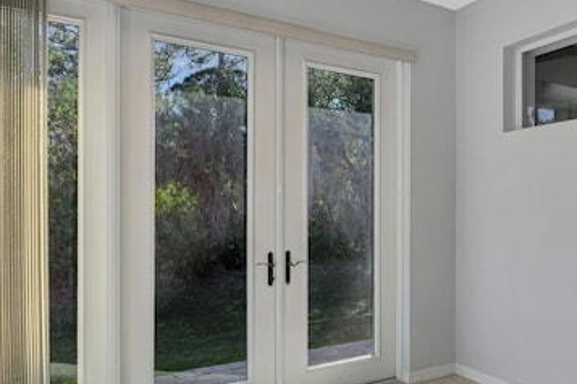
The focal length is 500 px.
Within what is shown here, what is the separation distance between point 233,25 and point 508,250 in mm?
2312

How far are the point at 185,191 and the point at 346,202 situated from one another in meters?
1.10

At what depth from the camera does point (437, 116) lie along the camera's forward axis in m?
3.68

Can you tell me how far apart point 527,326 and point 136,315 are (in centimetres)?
242

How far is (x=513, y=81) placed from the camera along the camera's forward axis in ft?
11.1

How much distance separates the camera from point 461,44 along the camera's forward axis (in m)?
3.74

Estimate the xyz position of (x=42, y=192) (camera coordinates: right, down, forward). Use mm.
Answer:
(-1151, 7, 2602)

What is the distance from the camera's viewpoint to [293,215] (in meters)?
3.26

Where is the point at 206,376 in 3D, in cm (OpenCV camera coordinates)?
(-47, 110, 305)

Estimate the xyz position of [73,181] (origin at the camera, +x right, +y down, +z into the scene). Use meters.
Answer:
(-1.08, -0.05, 2.76)

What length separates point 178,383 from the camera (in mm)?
2986

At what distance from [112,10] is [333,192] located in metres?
1.67

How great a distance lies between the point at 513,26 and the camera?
3.27m

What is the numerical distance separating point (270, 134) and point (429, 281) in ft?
5.27

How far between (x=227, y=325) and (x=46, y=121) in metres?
1.47

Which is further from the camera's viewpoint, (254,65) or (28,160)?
(254,65)

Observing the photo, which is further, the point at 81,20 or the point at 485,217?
the point at 485,217

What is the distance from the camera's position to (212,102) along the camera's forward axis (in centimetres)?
309

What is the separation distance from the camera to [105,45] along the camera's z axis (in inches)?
111

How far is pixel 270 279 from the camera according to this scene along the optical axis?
319 cm

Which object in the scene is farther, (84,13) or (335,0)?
(335,0)
